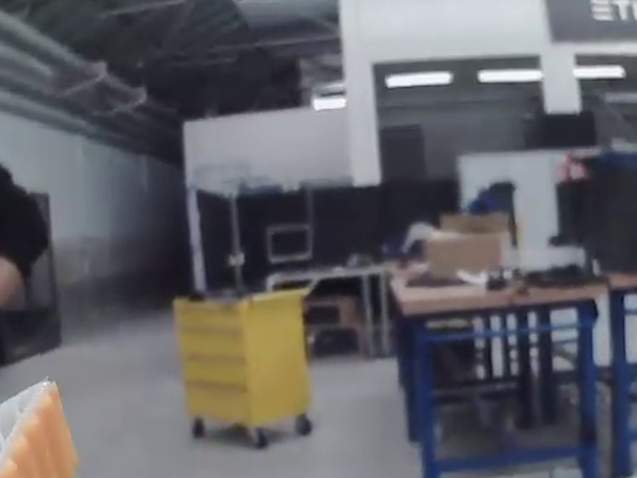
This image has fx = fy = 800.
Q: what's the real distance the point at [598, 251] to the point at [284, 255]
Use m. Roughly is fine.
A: 4.6
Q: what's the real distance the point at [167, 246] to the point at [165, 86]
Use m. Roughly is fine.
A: 2.0
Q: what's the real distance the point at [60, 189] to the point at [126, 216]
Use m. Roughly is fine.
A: 1.3
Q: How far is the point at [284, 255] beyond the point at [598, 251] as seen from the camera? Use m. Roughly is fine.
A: 4.3
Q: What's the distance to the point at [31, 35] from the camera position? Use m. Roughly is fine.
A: 6.9
